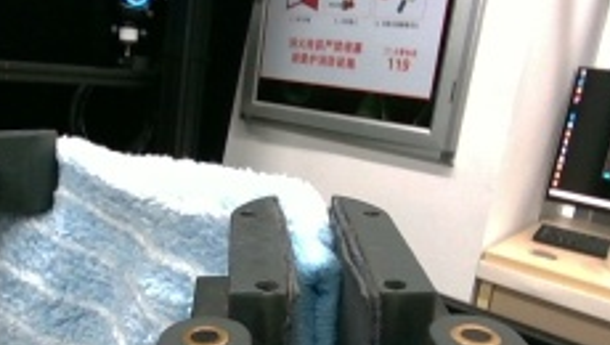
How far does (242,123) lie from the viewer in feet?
5.440

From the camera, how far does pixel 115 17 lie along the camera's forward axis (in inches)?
53.24

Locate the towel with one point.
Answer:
(118,277)

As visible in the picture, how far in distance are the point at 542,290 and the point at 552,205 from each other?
1.650 ft

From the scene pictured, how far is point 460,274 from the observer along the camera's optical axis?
1330mm

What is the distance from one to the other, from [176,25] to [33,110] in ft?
1.246

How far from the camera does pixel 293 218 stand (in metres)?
0.115

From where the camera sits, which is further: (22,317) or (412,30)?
(412,30)

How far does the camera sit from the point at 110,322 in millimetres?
151

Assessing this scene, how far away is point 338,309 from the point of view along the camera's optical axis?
96 mm

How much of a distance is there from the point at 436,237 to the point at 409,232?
0.214 ft

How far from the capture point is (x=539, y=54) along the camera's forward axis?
1.305 m

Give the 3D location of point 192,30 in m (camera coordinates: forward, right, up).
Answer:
(1.347, -0.264, 0.329)

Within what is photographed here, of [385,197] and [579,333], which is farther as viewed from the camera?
[385,197]

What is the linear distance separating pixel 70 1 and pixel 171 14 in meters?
0.226

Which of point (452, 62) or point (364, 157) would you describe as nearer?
point (452, 62)

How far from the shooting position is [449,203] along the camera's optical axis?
1.330m

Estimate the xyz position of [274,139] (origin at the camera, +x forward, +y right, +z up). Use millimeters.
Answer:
(1598, -87, 90)
